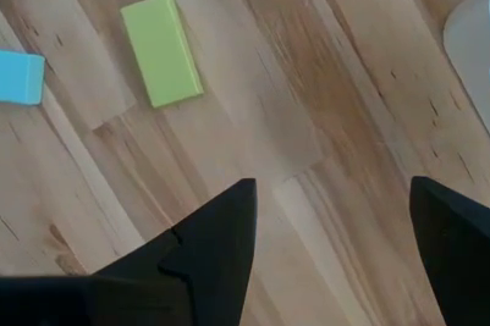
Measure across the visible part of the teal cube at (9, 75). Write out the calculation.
True span ≈ 3.0 cm
Endpoints: (6, 101), (12, 52)
Span in the image = sqrt((12 - 6)^2 + (101 - 52)^2) = 49 px
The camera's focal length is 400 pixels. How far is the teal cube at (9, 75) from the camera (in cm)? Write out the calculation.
Depth = focal length * true span / span in the image = 400 * 3.0 / 49 = 24.5 cm
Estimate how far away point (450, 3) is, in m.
0.246
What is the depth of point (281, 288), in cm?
25.8
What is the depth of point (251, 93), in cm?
24.8
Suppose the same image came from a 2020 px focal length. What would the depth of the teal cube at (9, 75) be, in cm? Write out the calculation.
Depth = focal length * true span / span in the image = 2020 * 3.0 / 49 = 123.7 cm
